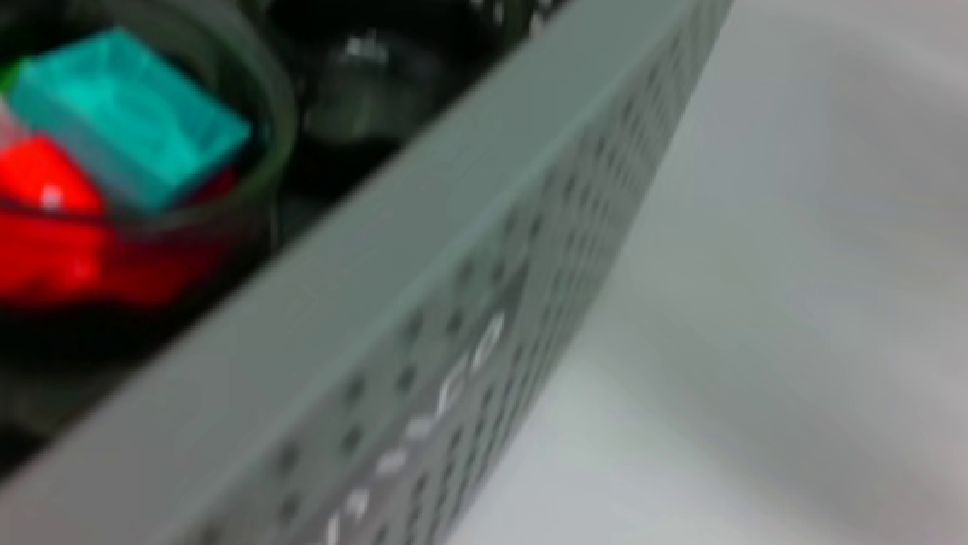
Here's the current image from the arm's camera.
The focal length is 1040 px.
Compared to the blue block seen at (x=135, y=123), is the grey storage bin seen at (x=234, y=525) down or up on screen?
Answer:
down
Using the blue block seen at (x=135, y=123) as the baseline, is the grey storage bin seen at (x=234, y=525) closer to the camera or farther from it?
Answer:
closer
I'm curious, is the blue block seen at (x=135, y=123) wider than 4.9 cm? Return a boolean.
Answer:
false
